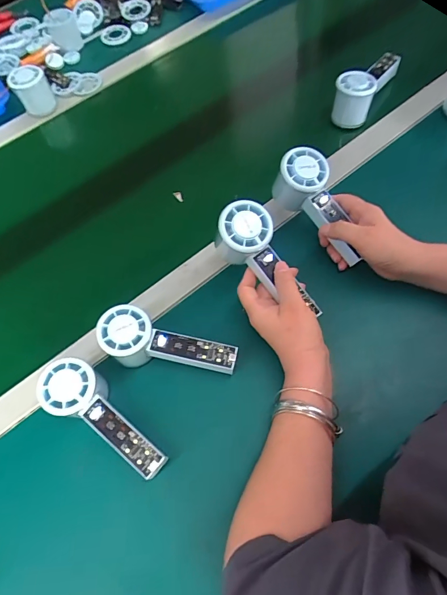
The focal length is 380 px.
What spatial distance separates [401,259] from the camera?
0.426 metres

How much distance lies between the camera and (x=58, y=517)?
15.41 inches

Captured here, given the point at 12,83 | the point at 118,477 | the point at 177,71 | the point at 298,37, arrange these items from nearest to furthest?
1. the point at 118,477
2. the point at 12,83
3. the point at 177,71
4. the point at 298,37

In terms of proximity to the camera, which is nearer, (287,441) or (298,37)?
(287,441)

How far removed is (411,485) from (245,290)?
245 mm

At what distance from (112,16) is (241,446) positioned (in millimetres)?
903

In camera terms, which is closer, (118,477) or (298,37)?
(118,477)

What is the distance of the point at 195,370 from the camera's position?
1.465 ft

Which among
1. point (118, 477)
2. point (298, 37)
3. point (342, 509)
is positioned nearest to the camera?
point (342, 509)

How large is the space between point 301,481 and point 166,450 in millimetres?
153

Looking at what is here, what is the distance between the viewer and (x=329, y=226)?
45.1 centimetres

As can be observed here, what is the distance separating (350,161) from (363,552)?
52.0 cm

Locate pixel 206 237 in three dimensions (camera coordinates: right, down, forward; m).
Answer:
(-0.040, -0.142, 0.909)

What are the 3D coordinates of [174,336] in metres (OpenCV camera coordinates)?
(-0.055, 0.044, 0.429)

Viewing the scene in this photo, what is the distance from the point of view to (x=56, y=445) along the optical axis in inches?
16.55

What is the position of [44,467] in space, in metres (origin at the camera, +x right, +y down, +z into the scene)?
(-0.192, 0.183, 0.414)

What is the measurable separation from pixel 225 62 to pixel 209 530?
989 millimetres

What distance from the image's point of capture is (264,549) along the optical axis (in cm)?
29.3

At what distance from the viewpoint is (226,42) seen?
0.895m

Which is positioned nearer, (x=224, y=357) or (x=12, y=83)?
(x=224, y=357)

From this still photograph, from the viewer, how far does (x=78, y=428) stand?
42.3cm

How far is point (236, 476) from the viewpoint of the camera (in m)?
0.410

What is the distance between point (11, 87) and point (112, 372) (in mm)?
534
